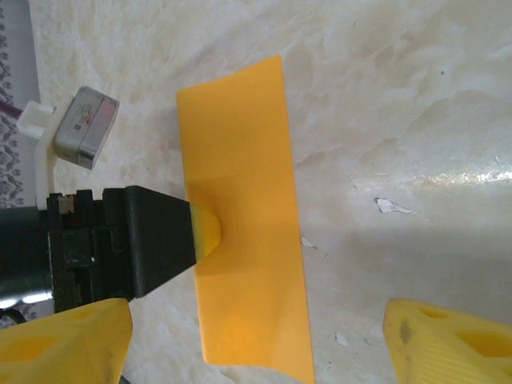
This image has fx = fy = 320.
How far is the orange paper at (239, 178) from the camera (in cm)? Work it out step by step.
Real size ≈ 20.1 cm
Edges: (229, 76), (258, 365)
Size in the image = √((258 − 229)² + (365 − 76)²) = 290 px
Distance = focal length × real size ÷ size in the image = 320 × 20.1 ÷ 290 = 22.2 cm
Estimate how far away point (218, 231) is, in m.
0.223
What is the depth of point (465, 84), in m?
0.120
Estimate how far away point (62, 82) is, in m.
0.502
